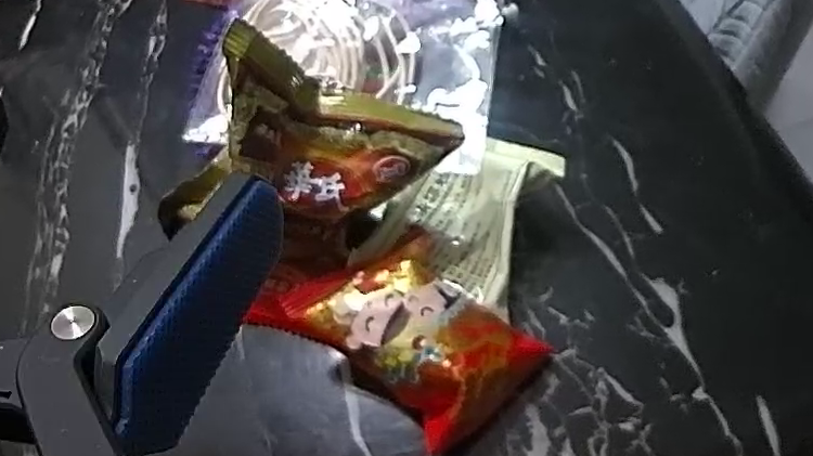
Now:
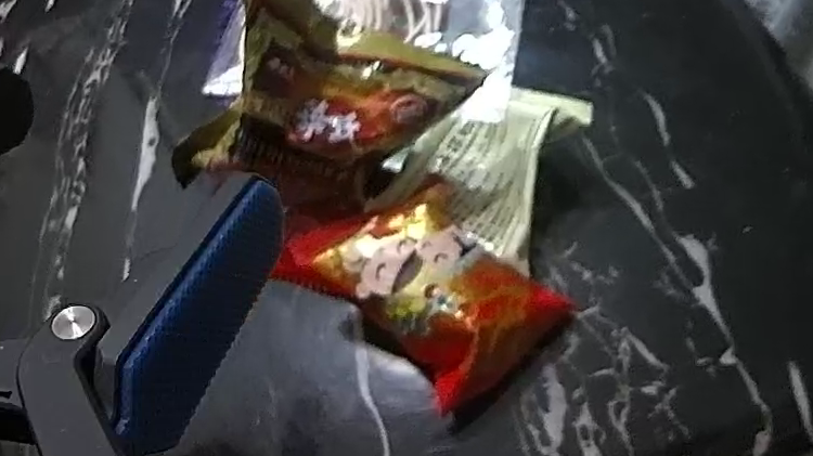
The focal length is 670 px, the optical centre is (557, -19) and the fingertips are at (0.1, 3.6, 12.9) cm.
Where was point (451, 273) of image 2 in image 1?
[437, 325]
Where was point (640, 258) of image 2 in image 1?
[613, 302]
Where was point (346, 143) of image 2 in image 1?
[332, 203]
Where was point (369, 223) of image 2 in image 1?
[355, 278]
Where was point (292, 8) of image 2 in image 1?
[276, 73]
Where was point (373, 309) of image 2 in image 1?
[363, 359]
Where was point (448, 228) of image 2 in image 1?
[431, 281]
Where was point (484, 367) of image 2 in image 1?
[470, 412]
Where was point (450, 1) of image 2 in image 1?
[423, 51]
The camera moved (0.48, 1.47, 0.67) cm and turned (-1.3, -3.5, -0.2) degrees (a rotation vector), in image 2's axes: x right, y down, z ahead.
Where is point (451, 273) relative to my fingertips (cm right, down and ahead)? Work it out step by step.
Same point in image 1: (437, 325)
Lens distortion: too large to triangulate
Depth by eye ~ 16.6 cm
Right of the camera ~ -2.8 cm
Down from the camera ~ 7.8 cm
Offset = (right, down, depth) - fingertips = (-2.8, 7.8, 16.6) - (0.1, 3.6, 12.9) = (-2.9, 4.2, 3.7) cm
Would the fingertips close on that exact spot? no
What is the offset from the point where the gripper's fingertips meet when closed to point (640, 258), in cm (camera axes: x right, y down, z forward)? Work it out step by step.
Same point in image 1: (613, 302)
Lens distortion: too large to triangulate
Depth by eye ~ 20.2 cm
Right of the camera ~ 2.7 cm
Down from the camera ~ 9.0 cm
Offset = (right, down, depth) - fingertips = (2.7, 9.0, 20.2) - (0.1, 3.6, 12.9) = (2.6, 5.4, 7.3) cm
Would the fingertips close on that exact spot? no
